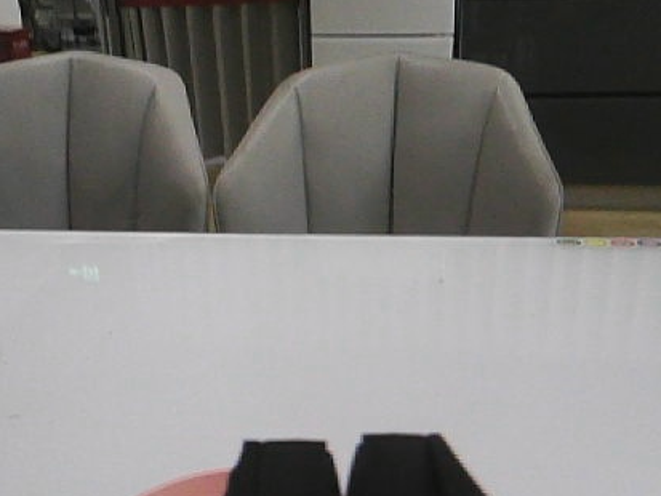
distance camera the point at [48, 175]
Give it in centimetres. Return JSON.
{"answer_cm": 123.5}
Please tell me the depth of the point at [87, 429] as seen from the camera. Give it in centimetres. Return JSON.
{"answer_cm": 55.0}
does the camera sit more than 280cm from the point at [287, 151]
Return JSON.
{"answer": false}
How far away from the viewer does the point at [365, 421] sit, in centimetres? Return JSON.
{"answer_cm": 55.4}
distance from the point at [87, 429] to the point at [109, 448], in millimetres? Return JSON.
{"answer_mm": 33}
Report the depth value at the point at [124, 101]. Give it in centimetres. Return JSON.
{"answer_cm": 120.0}
